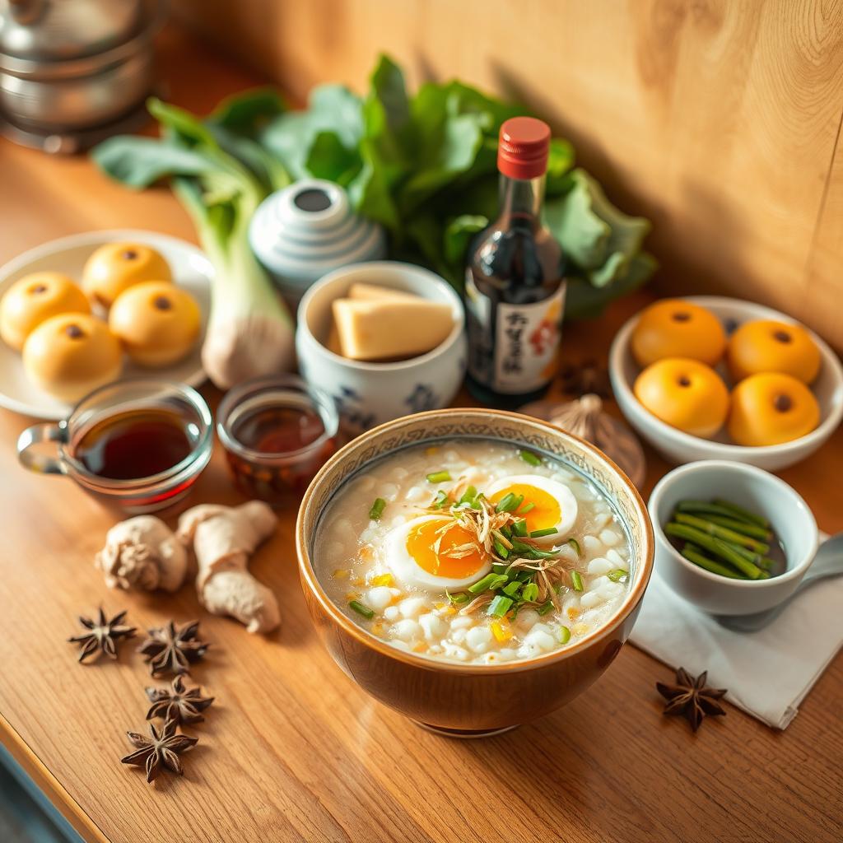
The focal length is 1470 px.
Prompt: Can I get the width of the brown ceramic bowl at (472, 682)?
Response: about 5.8 inches

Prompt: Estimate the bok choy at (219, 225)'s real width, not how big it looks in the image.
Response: about 2.5 inches

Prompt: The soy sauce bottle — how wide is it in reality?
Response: about 2.0 inches

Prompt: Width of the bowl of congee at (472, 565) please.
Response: about 6.2 inches

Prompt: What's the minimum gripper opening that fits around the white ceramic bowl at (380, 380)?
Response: about 3.8 inches

